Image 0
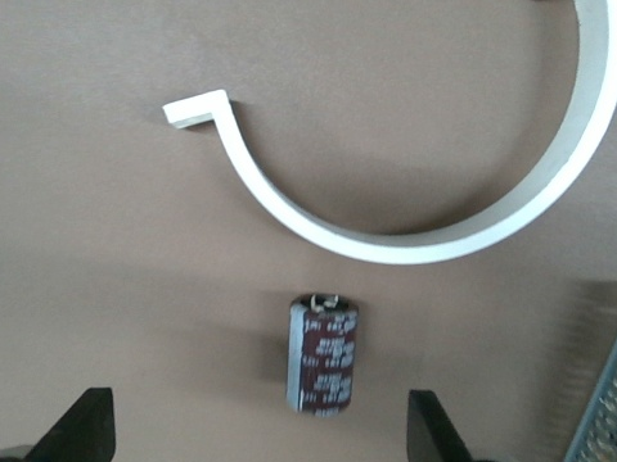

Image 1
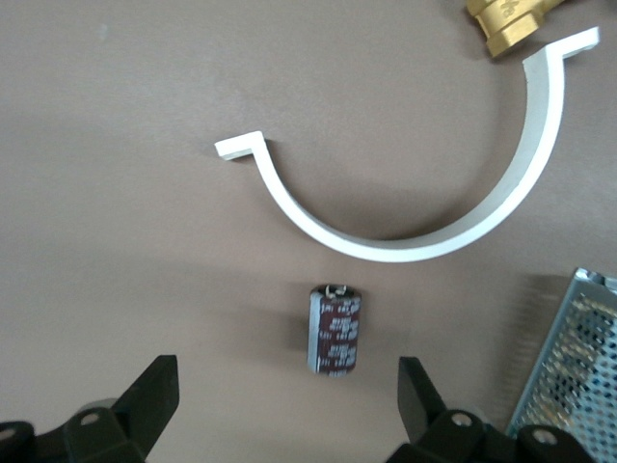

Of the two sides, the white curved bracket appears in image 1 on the right.
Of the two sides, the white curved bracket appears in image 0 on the right.
